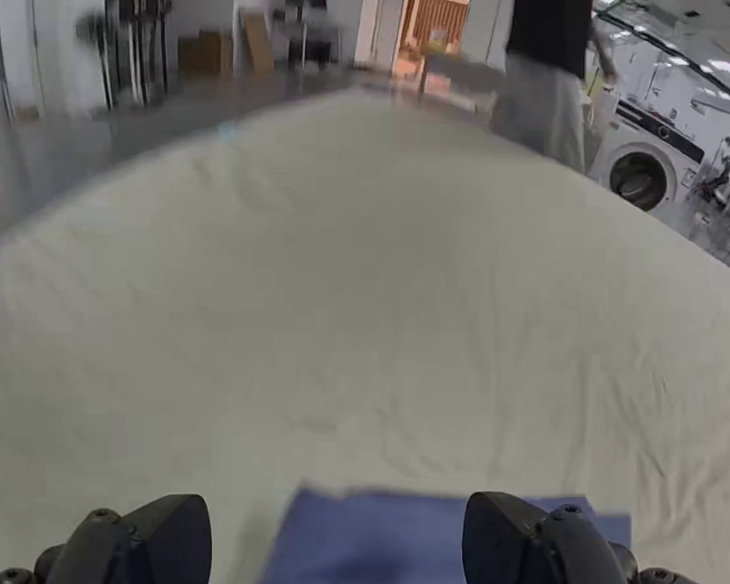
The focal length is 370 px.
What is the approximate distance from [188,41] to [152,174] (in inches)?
214.15

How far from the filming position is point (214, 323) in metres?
0.272

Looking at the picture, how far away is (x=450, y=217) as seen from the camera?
18.86 inches

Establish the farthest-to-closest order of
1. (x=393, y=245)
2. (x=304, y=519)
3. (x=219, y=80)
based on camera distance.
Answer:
(x=219, y=80)
(x=393, y=245)
(x=304, y=519)

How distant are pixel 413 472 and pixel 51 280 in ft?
1.187

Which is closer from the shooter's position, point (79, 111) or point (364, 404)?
point (364, 404)

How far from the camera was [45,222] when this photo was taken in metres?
0.328

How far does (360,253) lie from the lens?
0.375 metres

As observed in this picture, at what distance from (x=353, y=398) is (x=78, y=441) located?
0.634 ft

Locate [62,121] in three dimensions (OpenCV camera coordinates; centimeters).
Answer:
(-304.0, -188.6, 267.6)

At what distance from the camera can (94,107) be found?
110.18 inches

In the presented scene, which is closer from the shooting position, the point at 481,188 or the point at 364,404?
the point at 364,404

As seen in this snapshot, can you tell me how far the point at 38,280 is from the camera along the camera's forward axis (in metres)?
0.263

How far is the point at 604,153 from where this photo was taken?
1.636 m

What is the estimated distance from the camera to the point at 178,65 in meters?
4.312

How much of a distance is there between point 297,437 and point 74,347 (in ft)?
0.629

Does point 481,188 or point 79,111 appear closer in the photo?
point 481,188

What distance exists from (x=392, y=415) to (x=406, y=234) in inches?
9.27

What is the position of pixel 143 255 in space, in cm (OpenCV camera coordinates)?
(-21.4, -4.0, 31.5)

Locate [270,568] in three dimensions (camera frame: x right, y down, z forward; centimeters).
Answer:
(-4.8, 14.4, 15.1)

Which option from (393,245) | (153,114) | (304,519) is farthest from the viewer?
(153,114)

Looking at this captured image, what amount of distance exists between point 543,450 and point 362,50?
6870mm

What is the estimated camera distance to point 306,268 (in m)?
0.343
